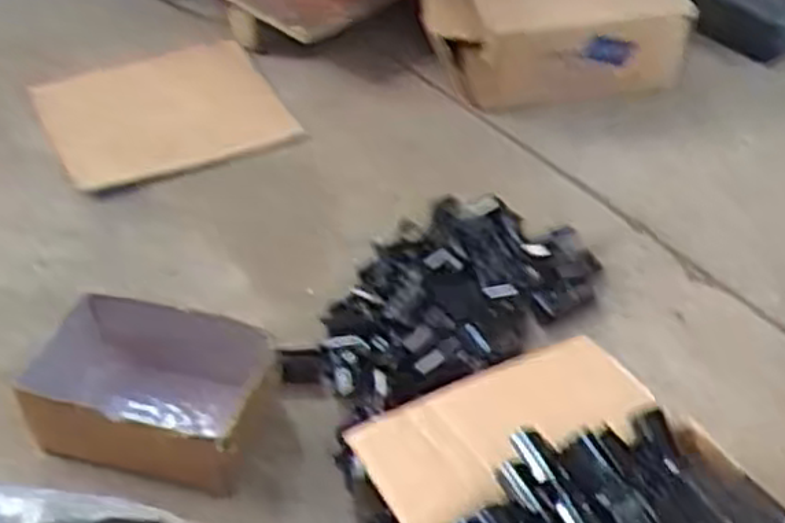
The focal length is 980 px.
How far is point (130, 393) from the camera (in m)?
0.92
